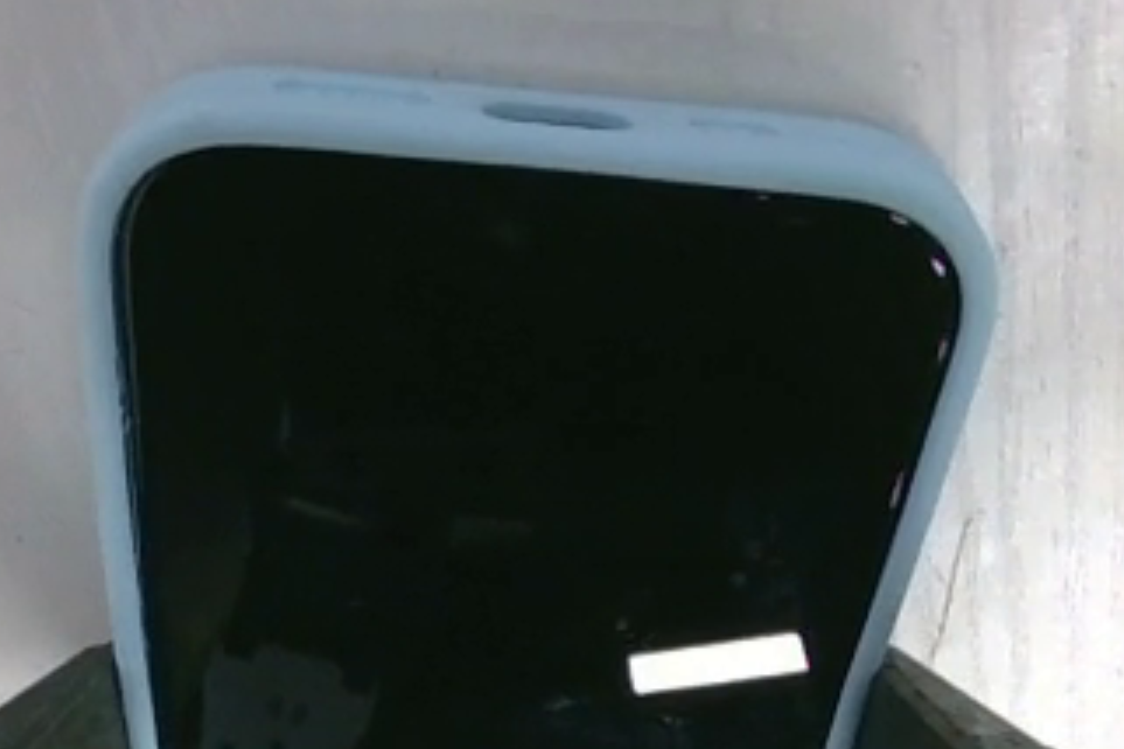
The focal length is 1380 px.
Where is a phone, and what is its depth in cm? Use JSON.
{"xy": [523, 414], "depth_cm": 11.2}
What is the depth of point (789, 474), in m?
0.12
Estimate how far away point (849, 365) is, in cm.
10.9
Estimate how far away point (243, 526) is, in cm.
12.0
